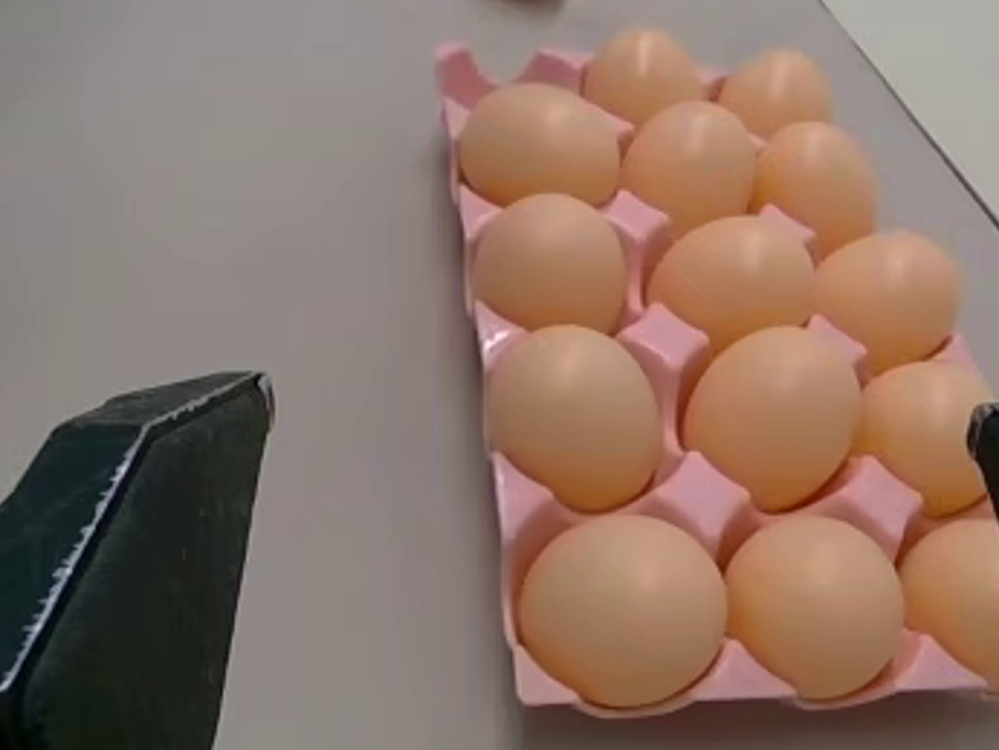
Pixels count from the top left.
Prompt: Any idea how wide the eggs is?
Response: Just about 0.042 m.

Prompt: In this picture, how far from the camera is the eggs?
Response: About 0.228 m.

